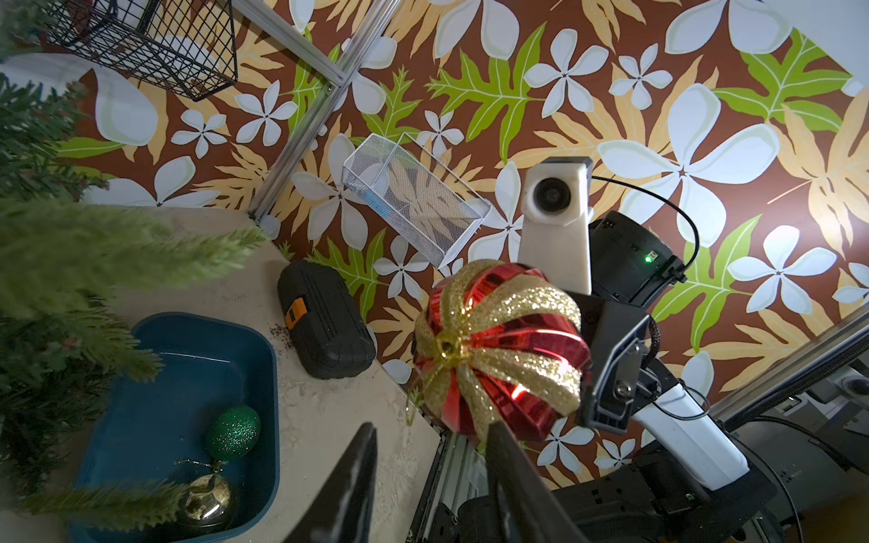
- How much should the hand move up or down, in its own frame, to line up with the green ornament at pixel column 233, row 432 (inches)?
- 9 in down
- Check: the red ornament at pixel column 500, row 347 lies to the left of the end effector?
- no
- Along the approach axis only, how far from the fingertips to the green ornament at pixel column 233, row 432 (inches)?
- 7 in
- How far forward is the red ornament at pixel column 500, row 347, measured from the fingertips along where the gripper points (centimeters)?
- 2 cm
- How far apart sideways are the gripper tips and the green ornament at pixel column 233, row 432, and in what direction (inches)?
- 9 in to the left
